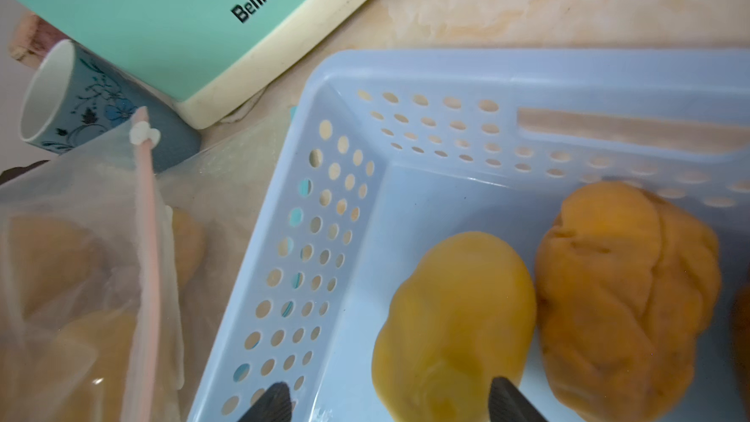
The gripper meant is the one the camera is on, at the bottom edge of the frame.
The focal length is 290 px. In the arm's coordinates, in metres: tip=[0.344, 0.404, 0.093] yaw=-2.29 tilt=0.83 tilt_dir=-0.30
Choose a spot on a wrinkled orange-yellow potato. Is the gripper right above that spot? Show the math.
Wrinkled orange-yellow potato: at (627, 258)
Where the gripper would land: (403, 391)
Offset right in the picture ≈ 0.078 m
Offset up in the picture ≈ 0.043 m
Picture right, in the arm's axes = (cos(yaw), sin(yaw)) = (cos(-2.29), sin(-2.29)) = (-0.659, -0.752)
Picture up, in the arm's axes = (-sin(yaw), cos(yaw)) = (0.752, -0.659)
Move = offset right · picture right + offset up · picture up = 0.078 · (-0.659, -0.752) + 0.043 · (0.752, -0.659) = (-0.019, -0.087) m
Target = tip + move = (0.344, 0.404) + (-0.019, -0.087) = (0.325, 0.317) m
Distance to move = √((-0.019)² + (-0.087)²) = 0.089 m
Lined up (within 0.02 m)? 0.089 ≥ 0.02, so no
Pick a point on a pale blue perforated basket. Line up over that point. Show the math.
Pale blue perforated basket: at (420, 155)
Where the gripper would land: (403, 391)
Offset right in the picture ≈ -0.005 m (as if seen from straight overhead; perspective puts the point's pixel right of the landing spot)
Offset up in the picture ≈ 0.113 m
Picture right, in the arm's axes = (cos(yaw), sin(yaw)) = (cos(-2.29), sin(-2.29)) = (-0.659, -0.752)
Picture up, in the arm's axes = (-sin(yaw), cos(yaw)) = (0.752, -0.659)
Move = offset right · picture right + offset up · picture up = -0.005 · (-0.659, -0.752) + 0.113 · (0.752, -0.659) = (0.088, -0.071) m
Target = tip + move = (0.344, 0.404) + (0.088, -0.071) = (0.432, 0.333) m
Distance to move = √(0.088² + (-0.071)²) = 0.113 m
Lined up already (within 0.02 m)? 0.113 ≥ 0.02, so no
